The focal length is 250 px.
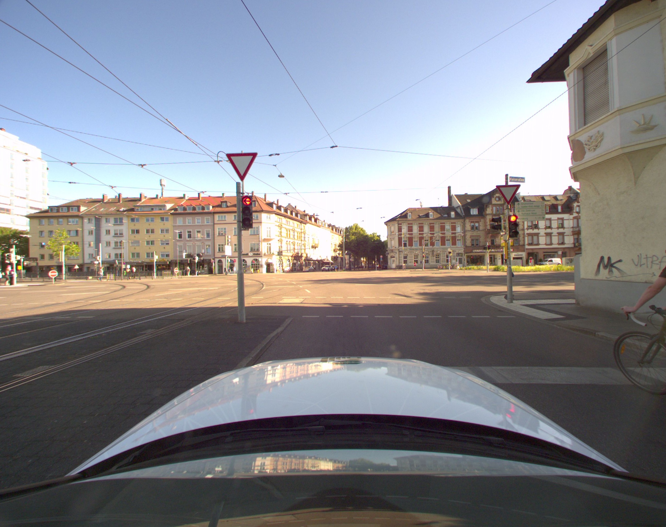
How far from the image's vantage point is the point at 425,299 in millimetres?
10007

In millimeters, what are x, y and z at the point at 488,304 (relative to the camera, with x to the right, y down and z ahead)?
(5369, 1485, 8884)

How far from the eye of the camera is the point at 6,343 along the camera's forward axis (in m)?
4.78

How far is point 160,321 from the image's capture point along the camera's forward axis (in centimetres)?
656

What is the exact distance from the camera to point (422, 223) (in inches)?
2264

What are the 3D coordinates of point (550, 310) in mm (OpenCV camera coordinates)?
(6191, 1397, 7254)

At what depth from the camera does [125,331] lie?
5.59 metres

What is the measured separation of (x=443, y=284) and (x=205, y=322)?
14.2 m

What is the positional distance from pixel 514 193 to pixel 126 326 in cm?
1252

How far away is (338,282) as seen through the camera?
1884 centimetres

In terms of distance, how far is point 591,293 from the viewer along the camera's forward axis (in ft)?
23.5

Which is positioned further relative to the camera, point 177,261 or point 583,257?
point 177,261

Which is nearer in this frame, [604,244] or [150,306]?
[604,244]

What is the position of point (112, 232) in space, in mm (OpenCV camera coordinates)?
(-52956, -6880, 58632)

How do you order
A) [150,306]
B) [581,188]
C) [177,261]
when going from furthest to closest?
[177,261]
[150,306]
[581,188]

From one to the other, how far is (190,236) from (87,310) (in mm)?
56558

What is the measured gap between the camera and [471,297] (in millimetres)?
10578

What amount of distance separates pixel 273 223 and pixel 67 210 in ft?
161

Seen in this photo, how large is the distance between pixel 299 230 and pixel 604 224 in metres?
69.3

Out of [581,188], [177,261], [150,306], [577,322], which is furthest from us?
[177,261]

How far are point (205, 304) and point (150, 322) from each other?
284 cm

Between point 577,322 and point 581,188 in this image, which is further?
point 581,188

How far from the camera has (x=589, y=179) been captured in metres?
7.07
